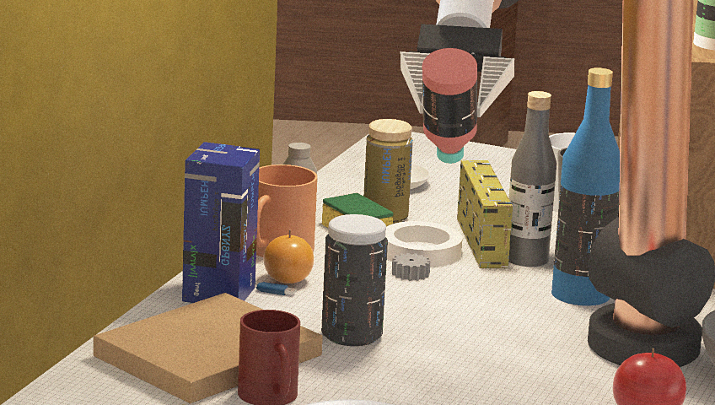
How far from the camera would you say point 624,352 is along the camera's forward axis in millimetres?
2562

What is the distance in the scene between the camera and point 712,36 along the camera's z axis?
9.096 ft

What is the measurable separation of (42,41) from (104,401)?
21.44 inches

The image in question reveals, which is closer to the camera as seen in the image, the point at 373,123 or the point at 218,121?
the point at 373,123

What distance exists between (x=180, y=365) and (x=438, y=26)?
1.586 feet

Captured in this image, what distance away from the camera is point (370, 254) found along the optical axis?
254.7cm

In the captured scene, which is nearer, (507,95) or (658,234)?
(658,234)

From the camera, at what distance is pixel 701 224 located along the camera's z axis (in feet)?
9.16

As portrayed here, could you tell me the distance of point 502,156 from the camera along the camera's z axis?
3.30 m

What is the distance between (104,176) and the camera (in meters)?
2.96

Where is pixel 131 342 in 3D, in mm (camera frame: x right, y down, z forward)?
(-264, 163, 2503)

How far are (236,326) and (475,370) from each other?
29.0 centimetres

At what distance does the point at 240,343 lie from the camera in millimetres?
2417

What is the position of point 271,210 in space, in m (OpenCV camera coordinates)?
(-0.113, 0.011, 2.825)

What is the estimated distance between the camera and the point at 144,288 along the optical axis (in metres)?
3.14

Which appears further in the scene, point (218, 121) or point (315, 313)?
point (218, 121)

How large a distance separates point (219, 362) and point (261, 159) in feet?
3.44
